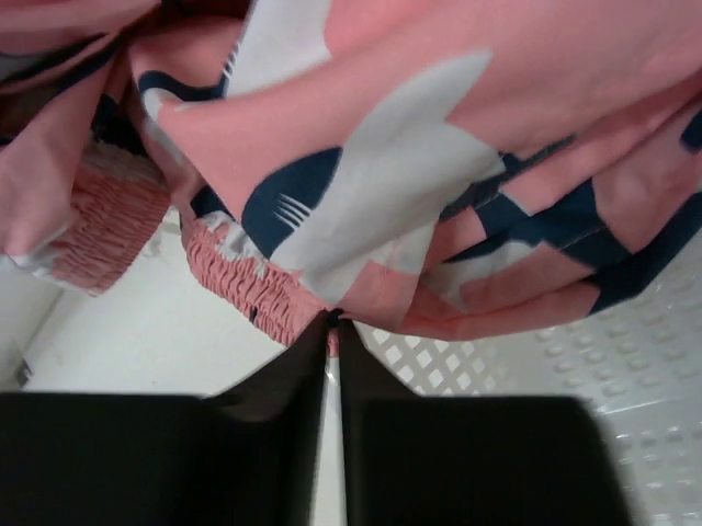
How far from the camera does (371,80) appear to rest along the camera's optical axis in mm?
94

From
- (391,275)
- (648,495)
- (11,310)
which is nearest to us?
(391,275)

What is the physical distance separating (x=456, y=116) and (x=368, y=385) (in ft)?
0.198

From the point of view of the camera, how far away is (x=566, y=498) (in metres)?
0.029

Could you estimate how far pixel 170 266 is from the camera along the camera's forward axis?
0.404m

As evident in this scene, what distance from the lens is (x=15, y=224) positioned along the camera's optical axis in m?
0.135

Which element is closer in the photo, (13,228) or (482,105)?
(482,105)

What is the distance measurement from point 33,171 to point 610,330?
0.798ft

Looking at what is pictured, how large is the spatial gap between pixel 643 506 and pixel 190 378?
0.391 metres

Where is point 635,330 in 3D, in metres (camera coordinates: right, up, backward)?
(0.133, -0.028, -0.198)

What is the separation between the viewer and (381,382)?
84 millimetres

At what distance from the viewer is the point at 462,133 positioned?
0.097 meters

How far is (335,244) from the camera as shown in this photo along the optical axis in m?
0.121

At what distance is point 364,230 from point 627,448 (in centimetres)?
20.3

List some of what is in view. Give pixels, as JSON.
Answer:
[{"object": "white mesh basket", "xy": [642, 363]}]

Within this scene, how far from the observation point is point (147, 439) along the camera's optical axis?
1.23 inches

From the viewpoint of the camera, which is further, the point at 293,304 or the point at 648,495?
the point at 648,495

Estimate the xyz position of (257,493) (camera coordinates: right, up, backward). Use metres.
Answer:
(-0.011, -0.027, -0.050)
